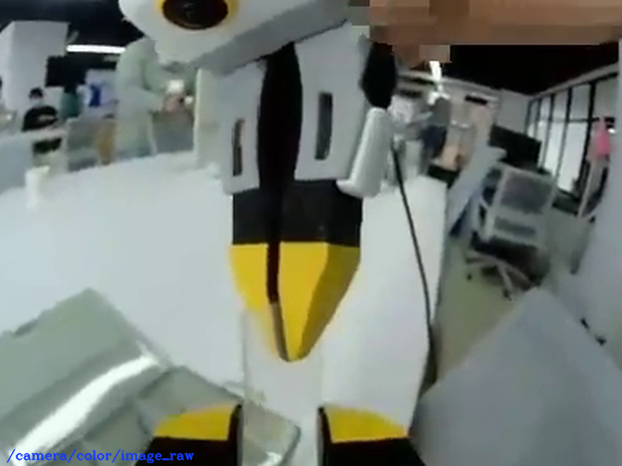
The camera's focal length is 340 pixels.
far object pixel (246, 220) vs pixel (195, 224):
pixel (195, 224)
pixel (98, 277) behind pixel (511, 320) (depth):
16.6 cm
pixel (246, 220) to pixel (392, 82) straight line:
8.3 cm
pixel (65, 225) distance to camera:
57.8 cm
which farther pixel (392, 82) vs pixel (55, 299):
pixel (55, 299)
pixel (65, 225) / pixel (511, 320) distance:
76.6 cm
